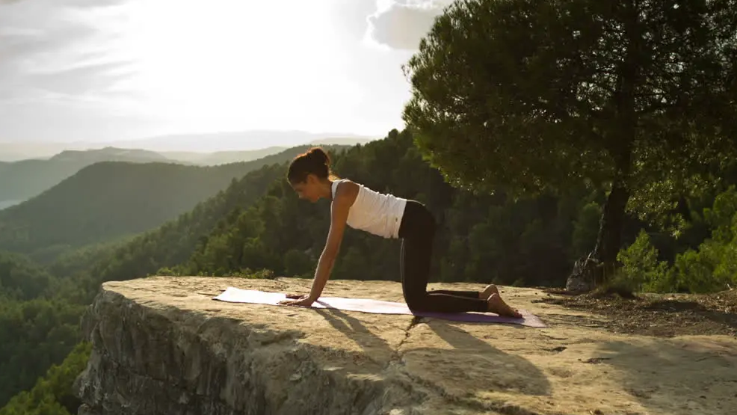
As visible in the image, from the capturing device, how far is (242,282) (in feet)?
32.5

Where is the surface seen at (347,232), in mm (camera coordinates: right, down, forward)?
(-1578, 1807, 47956)

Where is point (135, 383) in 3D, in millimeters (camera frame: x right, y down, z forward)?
(-2685, 2024, 7500)

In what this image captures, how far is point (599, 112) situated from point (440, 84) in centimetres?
252

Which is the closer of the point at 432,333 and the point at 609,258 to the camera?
the point at 432,333

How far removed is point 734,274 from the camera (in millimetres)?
16971

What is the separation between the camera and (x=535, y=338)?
5.99m

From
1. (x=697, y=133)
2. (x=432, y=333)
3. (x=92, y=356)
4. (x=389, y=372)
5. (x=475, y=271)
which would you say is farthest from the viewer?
(x=475, y=271)

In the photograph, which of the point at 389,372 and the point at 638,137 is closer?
the point at 389,372

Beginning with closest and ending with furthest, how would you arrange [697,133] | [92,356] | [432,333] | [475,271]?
[432,333] < [92,356] < [697,133] < [475,271]

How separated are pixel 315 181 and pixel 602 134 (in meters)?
5.26

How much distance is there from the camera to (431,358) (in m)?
4.95

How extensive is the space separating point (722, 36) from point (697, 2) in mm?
726

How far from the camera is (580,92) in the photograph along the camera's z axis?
10.1 meters

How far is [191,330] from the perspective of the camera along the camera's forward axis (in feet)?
21.6

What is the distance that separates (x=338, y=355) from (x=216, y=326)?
173 cm

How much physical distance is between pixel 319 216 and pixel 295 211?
2.24 m

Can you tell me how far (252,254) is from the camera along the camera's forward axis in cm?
4576

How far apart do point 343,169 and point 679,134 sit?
35.3 m

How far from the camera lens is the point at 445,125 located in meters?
10.8

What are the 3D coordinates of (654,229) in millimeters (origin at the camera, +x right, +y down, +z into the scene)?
(15367, 1200, 35538)

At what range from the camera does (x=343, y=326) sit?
20.2 feet

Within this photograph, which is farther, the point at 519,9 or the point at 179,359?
the point at 519,9
